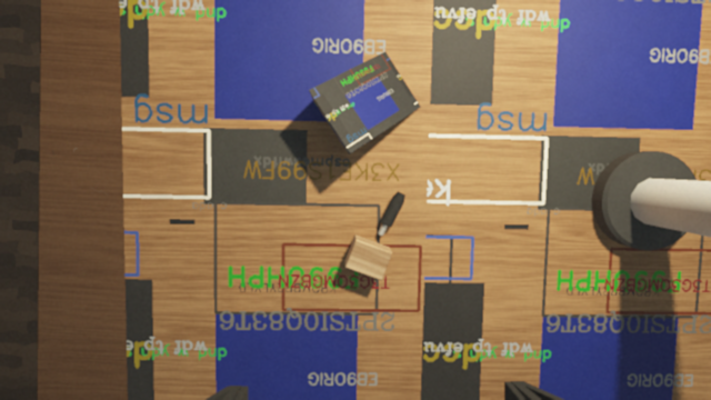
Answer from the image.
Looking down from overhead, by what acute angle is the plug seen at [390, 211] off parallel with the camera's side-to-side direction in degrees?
63
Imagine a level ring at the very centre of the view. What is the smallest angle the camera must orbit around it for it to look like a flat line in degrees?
85
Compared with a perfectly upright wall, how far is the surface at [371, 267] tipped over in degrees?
90
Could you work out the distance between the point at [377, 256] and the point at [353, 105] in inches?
5
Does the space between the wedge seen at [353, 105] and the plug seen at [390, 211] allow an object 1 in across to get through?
Yes
